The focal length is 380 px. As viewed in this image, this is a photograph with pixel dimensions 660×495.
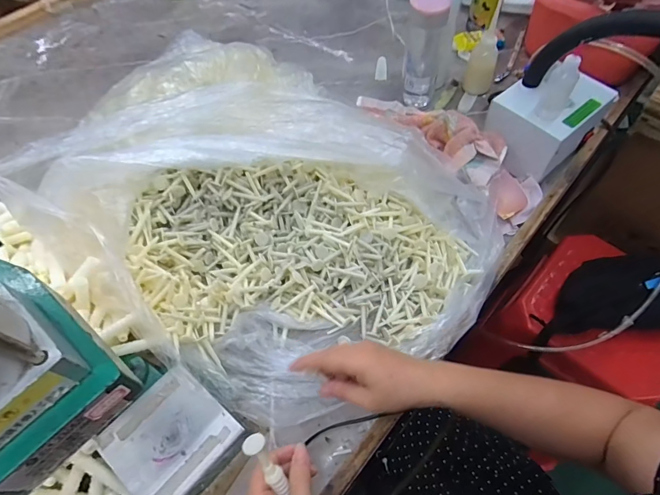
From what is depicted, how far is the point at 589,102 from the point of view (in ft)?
1.96

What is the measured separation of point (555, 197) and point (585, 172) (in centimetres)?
34.3

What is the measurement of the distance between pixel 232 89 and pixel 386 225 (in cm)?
31.1

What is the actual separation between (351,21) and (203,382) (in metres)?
0.86

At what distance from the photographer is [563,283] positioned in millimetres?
718

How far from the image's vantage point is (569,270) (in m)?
0.75

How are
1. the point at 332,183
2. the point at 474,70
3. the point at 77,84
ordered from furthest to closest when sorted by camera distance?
the point at 77,84 → the point at 474,70 → the point at 332,183

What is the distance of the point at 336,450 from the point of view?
1.453 feet

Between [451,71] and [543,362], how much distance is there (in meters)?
0.61

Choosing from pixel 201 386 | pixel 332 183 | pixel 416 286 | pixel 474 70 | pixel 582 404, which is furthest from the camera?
pixel 474 70

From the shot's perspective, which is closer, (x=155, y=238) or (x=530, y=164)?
(x=155, y=238)

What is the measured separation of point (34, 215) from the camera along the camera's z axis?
0.51 metres

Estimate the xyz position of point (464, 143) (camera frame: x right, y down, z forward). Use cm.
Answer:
(20.9, -15.6, 59.2)

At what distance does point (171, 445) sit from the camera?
42.0 centimetres

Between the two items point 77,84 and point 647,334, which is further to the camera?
point 77,84

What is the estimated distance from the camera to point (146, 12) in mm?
1015

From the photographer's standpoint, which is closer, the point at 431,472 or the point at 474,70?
the point at 431,472

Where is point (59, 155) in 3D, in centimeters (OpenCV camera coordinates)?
(-34.1, -11.3, 52.4)

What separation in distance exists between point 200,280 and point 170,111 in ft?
0.79

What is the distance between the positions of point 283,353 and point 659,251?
2.586ft

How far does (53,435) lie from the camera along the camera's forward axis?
0.22m

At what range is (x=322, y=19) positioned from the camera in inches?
37.39

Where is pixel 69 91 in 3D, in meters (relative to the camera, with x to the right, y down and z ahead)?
(-0.530, -0.314, 0.858)
